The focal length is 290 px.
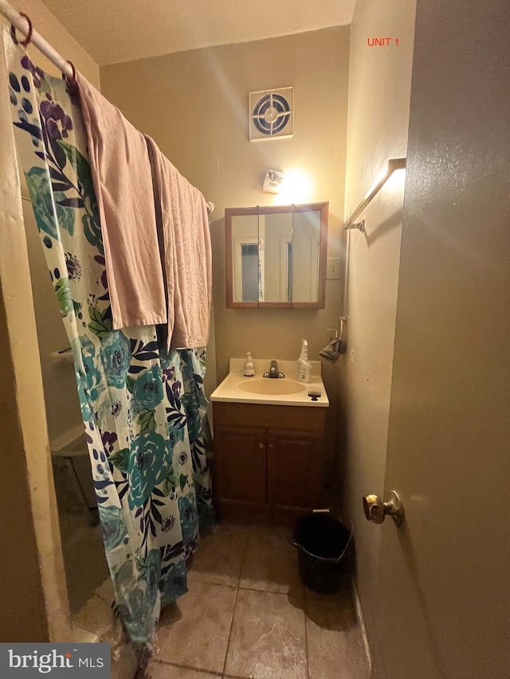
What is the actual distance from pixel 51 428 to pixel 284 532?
1358 mm

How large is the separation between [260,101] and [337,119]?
1.51ft

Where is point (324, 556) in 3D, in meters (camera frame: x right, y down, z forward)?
(0.34, 1.06, 1.40)

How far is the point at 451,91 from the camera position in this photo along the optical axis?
1.32ft

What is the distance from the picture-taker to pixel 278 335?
74.8 inches

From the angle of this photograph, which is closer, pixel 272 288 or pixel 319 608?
pixel 319 608

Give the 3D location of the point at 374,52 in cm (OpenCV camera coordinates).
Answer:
(46, -110, 109)

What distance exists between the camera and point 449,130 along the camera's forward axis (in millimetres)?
404

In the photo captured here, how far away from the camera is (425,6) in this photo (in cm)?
48

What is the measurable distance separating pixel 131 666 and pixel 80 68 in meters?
2.87

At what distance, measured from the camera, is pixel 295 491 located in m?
1.62

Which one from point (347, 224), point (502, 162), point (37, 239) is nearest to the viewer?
point (502, 162)

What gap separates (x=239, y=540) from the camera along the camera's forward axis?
5.30ft

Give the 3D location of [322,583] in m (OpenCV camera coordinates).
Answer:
(0.30, 1.10, 1.29)

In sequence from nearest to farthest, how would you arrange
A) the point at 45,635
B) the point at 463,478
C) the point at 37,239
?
the point at 463,478 < the point at 45,635 < the point at 37,239

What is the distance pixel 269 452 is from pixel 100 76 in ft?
8.28

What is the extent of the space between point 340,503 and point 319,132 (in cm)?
223

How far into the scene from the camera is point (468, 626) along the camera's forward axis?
0.36 m

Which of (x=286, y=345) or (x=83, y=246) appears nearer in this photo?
(x=83, y=246)

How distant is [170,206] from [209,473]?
1461mm

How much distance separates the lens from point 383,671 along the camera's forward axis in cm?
74

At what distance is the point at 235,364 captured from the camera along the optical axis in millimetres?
1952
